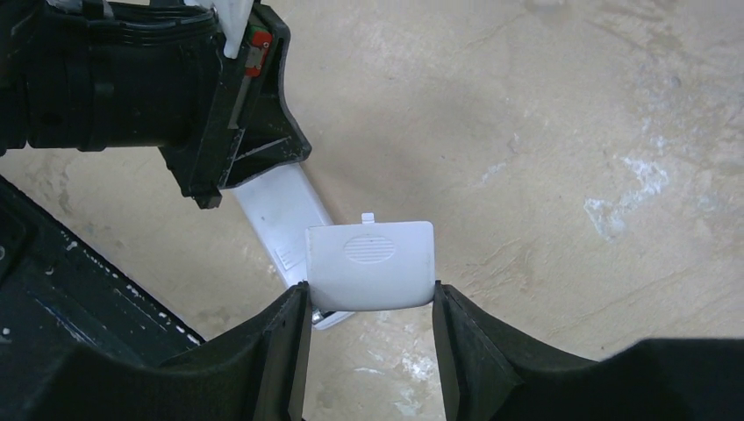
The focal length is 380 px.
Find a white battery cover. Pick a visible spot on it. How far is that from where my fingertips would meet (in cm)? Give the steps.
Where the fingertips would meet: pixel (374, 283), depth ≈ 14.8 cm
White battery cover: pixel (372, 264), depth ≈ 13.9 cm
Ahead = object depth - fingertip depth = 13.9 - 14.8 = -0.9 cm
Right of the fingertips ≈ -0.1 cm
Down from the fingertips ≈ -0.8 cm
Total distance = √(ahead² + right² + down²) = √((-0.9)² + (-0.1)² + (-0.8)²) = 1.2 cm
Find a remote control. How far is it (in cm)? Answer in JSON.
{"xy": [282, 211], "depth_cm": 28.3}
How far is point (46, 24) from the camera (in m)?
0.12
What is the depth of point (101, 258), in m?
0.33
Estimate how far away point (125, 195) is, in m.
0.33
